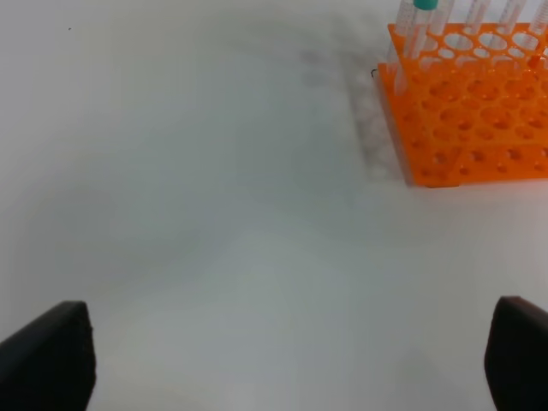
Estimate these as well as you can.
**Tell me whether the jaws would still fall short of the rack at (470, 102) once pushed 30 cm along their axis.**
yes

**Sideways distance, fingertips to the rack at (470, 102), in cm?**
18 cm to the right

